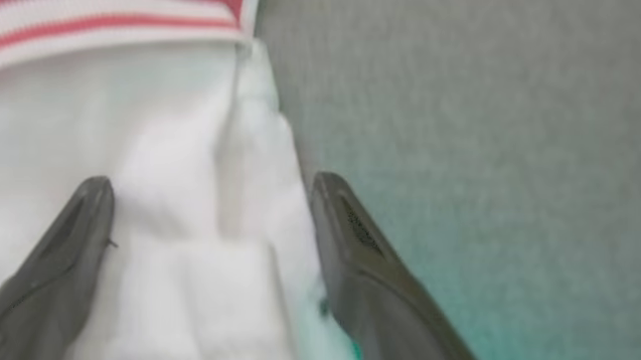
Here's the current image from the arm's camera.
Verify: the surface at (422, 26) has smaller depth from the camera than the surface at (291, 127). (Y/N)
Answer:
N
I need to know: is the surface at (555, 2) nearer the camera than the surface at (511, 221) is? (Y/N)
Answer:
N
Say how far the surface at (631, 82) is from the surface at (511, 221). A rough figure will do. Reply in plain English.
Answer:
About 6 cm apart.
Tell me which of the surface at (153, 6) and the surface at (631, 82) sits nearer to the lens. Reply in plain English.
Answer:
I'd say the surface at (153, 6).
Along the viewing direction, how far away is the surface at (451, 80)? A rough figure will do. Reply in plain English.
Answer:
It's about 13 cm away.
